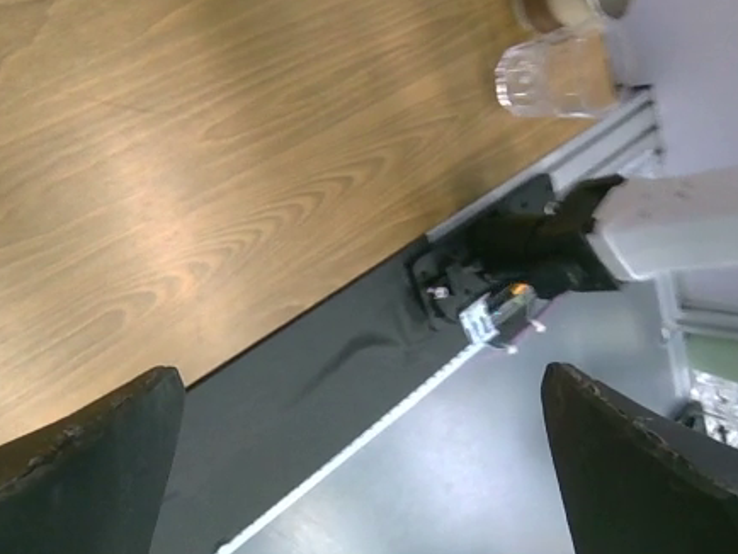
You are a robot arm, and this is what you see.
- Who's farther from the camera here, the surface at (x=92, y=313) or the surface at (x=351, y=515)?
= surface at (x=351, y=515)
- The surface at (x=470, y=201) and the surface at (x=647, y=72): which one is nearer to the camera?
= surface at (x=470, y=201)
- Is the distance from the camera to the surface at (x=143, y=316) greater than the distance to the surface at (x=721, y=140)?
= No
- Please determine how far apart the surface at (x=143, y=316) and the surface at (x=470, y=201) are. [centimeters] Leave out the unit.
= 31.6
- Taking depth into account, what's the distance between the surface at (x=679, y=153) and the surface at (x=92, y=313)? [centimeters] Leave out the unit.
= 68.0
